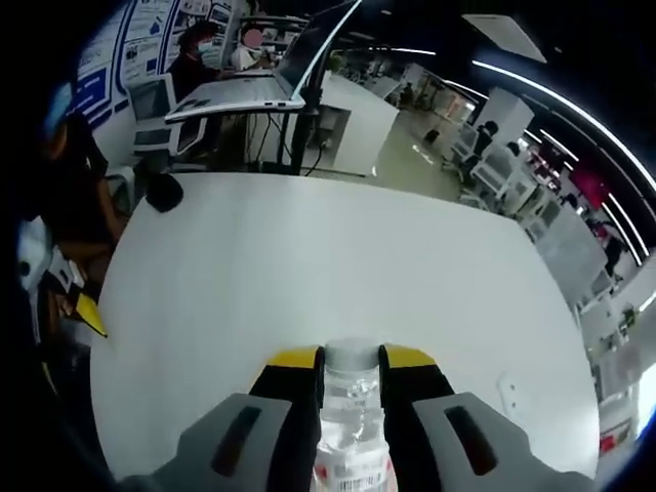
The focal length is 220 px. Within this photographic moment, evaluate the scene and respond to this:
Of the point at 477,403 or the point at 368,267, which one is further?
the point at 368,267

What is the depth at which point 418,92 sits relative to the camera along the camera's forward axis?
3860mm

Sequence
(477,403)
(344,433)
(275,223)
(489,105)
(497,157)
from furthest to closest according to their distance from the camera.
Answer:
(489,105), (497,157), (275,223), (344,433), (477,403)

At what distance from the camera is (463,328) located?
0.29 meters

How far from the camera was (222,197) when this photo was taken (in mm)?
316

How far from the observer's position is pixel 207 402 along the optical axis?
0.455 feet

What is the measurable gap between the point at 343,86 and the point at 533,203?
3.26m

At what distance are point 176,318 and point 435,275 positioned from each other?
0.39 metres

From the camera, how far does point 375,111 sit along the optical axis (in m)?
1.50

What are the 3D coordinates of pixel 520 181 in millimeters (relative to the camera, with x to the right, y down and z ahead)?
(2770, -1105, 2611)

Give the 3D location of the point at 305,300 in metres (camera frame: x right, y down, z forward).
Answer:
(-0.053, 0.061, 0.253)

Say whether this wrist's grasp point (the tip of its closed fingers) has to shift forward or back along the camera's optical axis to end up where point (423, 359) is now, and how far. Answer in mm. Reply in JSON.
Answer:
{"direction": "back", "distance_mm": 43}

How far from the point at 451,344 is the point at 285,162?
5.426 ft

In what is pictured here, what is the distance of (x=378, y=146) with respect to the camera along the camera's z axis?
69.72 inches

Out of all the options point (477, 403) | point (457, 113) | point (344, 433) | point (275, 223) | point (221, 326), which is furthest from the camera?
point (457, 113)

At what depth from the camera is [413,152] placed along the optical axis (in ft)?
10.14

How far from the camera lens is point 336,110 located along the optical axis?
158.4 cm

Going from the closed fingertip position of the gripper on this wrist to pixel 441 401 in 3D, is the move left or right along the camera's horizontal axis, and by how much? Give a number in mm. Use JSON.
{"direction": "right", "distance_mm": 18}

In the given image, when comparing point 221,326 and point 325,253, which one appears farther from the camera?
point 325,253

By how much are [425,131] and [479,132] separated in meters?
1.62

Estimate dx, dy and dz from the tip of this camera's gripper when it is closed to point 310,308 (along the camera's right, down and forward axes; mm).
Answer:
(-59, 14, 121)

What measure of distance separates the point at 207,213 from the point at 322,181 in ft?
0.76

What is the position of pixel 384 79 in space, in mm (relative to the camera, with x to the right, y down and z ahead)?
(419, -2061, 2010)

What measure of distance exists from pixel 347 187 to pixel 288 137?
1.31 metres

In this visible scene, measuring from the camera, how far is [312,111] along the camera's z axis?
36.3cm

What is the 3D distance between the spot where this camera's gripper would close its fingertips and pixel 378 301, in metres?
0.16

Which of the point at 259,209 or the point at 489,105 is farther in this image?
the point at 489,105
